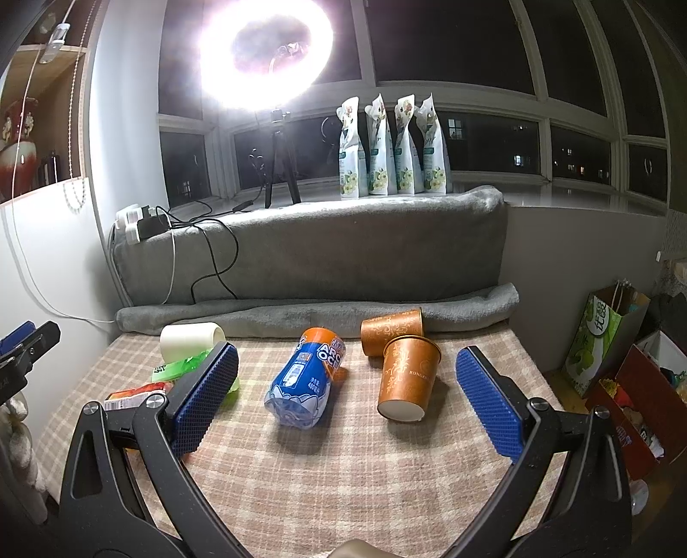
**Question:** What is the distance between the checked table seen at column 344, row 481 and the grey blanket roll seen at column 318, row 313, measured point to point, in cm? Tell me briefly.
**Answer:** Close to 26 cm.

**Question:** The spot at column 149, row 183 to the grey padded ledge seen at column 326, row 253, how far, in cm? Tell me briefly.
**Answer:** Straight line: 66 cm.

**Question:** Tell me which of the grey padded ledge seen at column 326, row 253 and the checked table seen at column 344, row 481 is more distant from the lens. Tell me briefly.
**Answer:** The grey padded ledge, it's more distant.

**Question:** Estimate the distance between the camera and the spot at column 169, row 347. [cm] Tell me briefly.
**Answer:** It's 33 cm away.

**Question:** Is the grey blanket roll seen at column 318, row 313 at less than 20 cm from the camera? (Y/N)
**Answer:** N

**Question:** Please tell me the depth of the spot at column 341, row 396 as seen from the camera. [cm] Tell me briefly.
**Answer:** 31 cm, roughly.

